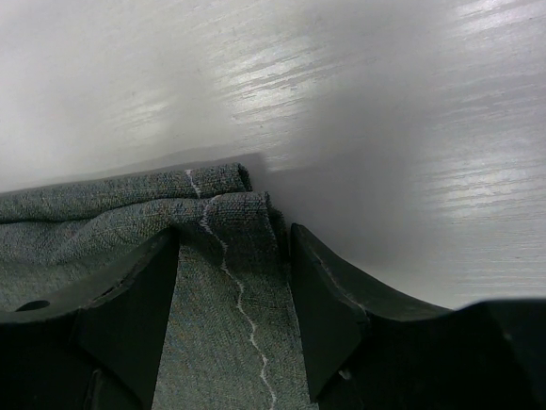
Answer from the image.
**L/R offset to the grey cloth near 15,247 from the tips?**
Left by 4.3 inches

**If we only count the gripper's forward direction, how far is the grey cloth near 15,247 from the fingertips?**
Around 0.5 inches

